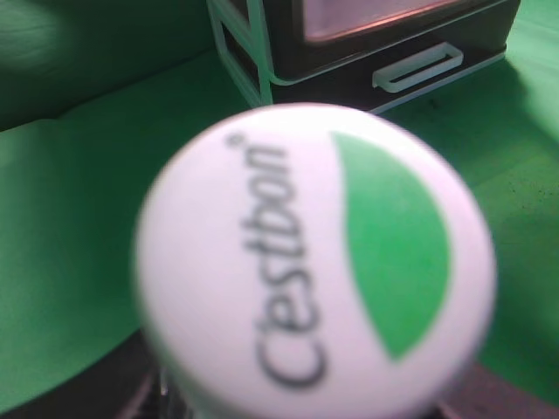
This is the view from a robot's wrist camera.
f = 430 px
* **d(the spot at x=10, y=147, the spot at x=283, y=17) (meters):** 0.40
* **more remote of the spot at x=10, y=147 and the spot at x=283, y=17:** spot at x=10, y=147
* **point-to-point distance the spot at x=38, y=392–the spot at x=303, y=67 (meters):** 0.38
* **lens-to-spot at x=527, y=206 distance (meters):** 0.44
* **range the spot at x=426, y=61 to the spot at x=111, y=73 (meters):** 0.41
* **measured depth of the spot at x=38, y=392 (meters):** 0.37
